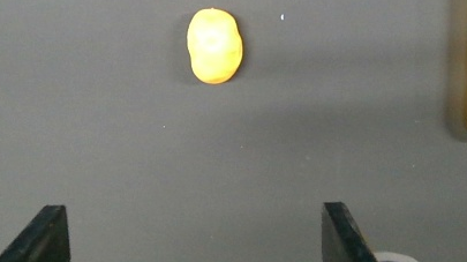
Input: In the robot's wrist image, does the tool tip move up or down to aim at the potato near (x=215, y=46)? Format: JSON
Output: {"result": "up"}
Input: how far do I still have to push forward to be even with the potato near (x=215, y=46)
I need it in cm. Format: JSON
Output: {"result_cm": 38.6}
